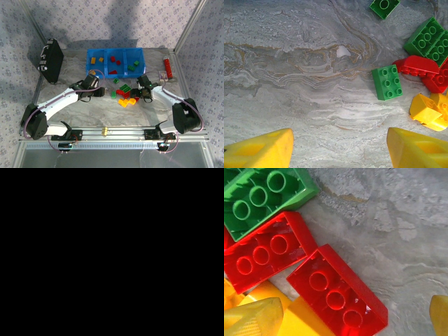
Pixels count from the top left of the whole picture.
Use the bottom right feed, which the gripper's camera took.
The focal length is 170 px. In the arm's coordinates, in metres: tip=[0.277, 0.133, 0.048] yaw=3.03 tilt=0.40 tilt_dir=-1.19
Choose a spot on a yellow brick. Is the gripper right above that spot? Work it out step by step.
Yellow brick: pixel (300, 325)
Spot straight below the gripper: (361, 293)
Offset right in the picture ≈ -0.035 m
Offset up in the picture ≈ -0.018 m
Picture right, in the arm's axes = (cos(yaw), sin(yaw)) = (cos(3.03), sin(3.03)) = (-0.994, 0.111)
Picture up, in the arm's axes = (-sin(yaw), cos(yaw)) = (-0.111, -0.994)
Move = offset right * picture right + offset up * picture up = -0.035 * (-0.994, 0.111) + (-0.018) * (-0.111, -0.994) = (0.037, 0.014) m
Goal = tip + move = (0.277, 0.133) + (0.037, 0.014) = (0.314, 0.147) m
Distance to move = sqrt(0.037^2 + 0.014^2) = 0.040 m
Lined up (within 0.02 m)? 0.040 >= 0.02, so no
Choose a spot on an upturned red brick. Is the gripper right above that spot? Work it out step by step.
Upturned red brick: pixel (338, 296)
Spot straight below the gripper: (361, 293)
Offset right in the picture ≈ -0.015 m
Offset up in the picture ≈ -0.005 m
Picture right, in the arm's axes = (cos(yaw), sin(yaw)) = (cos(3.03), sin(3.03)) = (-0.994, 0.111)
Picture up, in the arm's axes = (-sin(yaw), cos(yaw)) = (-0.111, -0.994)
Move = offset right * picture right + offset up * picture up = -0.015 * (-0.994, 0.111) + (-0.005) * (-0.111, -0.994) = (0.015, 0.003) m
Goal = tip + move = (0.277, 0.133) + (0.015, 0.003) = (0.292, 0.136) m
Distance to move = sqrt(0.015^2 + 0.003^2) = 0.015 m
Lined up (within 0.02 m)? 0.015 < 0.02, so yes
